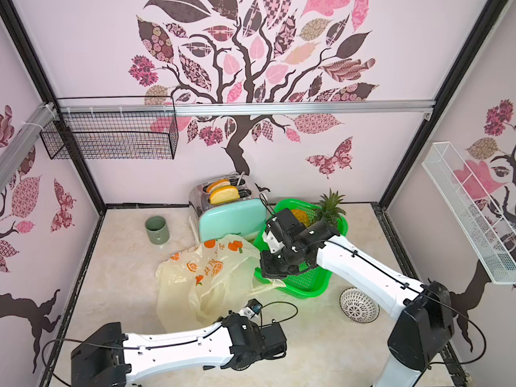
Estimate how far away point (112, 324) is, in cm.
45.0
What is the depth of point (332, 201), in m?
0.959
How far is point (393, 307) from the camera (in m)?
0.483
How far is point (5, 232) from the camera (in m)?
0.751
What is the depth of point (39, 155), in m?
0.858
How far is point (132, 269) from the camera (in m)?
1.044
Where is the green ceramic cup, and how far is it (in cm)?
(156, 227), 108.0 cm
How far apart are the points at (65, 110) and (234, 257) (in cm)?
69.6
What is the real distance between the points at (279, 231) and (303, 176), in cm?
57.9
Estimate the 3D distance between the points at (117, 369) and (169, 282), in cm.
57.1
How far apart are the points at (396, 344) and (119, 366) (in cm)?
44.1
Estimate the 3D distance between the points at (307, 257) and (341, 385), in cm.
43.1
